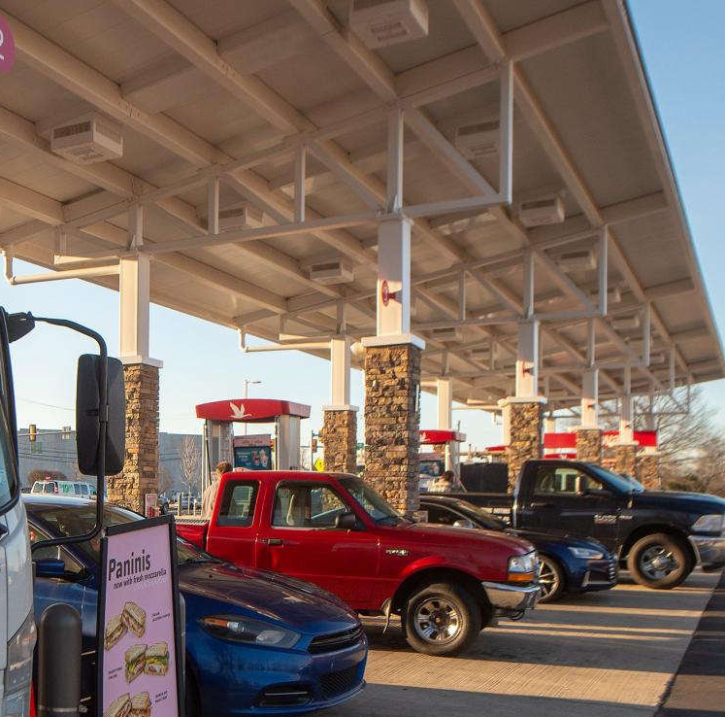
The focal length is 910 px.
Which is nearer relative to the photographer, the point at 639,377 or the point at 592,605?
the point at 592,605

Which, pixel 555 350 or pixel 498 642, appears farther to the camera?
pixel 555 350

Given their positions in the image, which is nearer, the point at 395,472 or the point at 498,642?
the point at 498,642

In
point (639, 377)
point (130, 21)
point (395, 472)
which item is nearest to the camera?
point (130, 21)

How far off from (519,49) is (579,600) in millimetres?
7928

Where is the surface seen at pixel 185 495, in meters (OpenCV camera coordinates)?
(-6.62, 5.14, 33.64)

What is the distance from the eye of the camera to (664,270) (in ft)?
88.2

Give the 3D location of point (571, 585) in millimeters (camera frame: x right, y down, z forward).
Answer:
(2755, 2996, 12014)

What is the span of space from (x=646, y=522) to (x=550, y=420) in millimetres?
43329

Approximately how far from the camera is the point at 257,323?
28.8m

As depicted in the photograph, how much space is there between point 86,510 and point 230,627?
165 centimetres

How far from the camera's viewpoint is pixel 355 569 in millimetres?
8818

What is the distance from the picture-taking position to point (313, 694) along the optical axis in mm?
5820

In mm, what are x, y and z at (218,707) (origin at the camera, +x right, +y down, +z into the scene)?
(-898, 2182, 5579)

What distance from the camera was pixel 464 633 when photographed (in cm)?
857

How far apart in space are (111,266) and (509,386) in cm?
3087

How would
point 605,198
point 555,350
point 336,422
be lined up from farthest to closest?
point 555,350, point 336,422, point 605,198

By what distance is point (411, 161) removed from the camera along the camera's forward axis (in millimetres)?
17237

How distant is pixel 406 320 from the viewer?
14.8m

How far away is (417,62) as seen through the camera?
45.9 ft

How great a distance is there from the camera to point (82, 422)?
3.76m

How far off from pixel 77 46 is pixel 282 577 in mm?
8661

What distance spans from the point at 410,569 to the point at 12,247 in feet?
43.8
